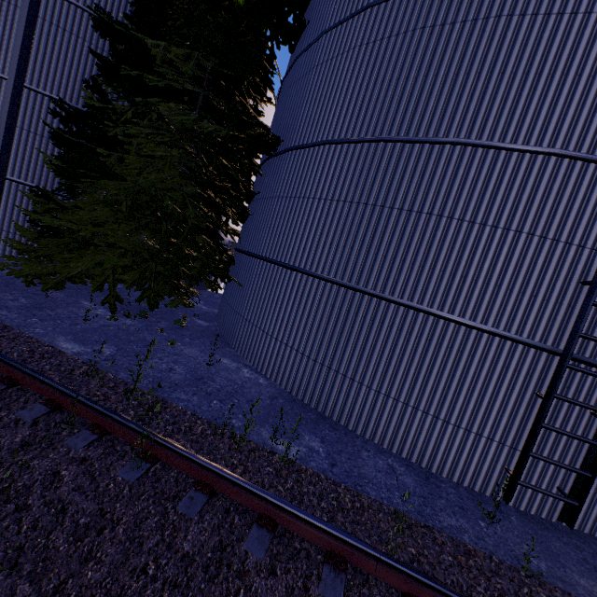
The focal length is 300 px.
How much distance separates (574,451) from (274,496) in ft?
17.1

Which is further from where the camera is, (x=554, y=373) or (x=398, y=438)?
(x=398, y=438)

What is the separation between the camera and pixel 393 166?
605 centimetres

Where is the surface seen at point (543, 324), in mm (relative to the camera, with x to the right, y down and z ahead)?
(4114, 431, 5016)

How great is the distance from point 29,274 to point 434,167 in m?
9.80

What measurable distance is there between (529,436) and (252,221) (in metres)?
8.50

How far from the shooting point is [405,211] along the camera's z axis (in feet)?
19.2

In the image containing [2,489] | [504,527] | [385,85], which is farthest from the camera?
[385,85]

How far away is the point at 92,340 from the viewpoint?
650cm

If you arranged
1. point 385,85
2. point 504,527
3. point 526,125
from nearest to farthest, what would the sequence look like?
point 504,527 < point 526,125 < point 385,85

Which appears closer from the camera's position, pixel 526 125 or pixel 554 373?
pixel 554 373

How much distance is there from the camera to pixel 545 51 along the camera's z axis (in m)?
4.99

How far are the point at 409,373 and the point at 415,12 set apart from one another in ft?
23.8

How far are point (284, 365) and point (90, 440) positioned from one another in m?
4.23

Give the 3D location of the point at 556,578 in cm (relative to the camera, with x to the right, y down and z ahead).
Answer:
(336, 365, 388)

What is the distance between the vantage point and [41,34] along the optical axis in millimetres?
9875

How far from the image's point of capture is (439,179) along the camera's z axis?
558cm

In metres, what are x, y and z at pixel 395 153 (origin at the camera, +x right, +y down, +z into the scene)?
(1.96, -2.94, 6.05)

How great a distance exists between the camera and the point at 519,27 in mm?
5137

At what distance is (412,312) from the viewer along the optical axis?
570 cm

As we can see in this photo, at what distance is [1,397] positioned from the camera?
3785 millimetres

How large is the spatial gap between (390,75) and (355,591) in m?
8.31
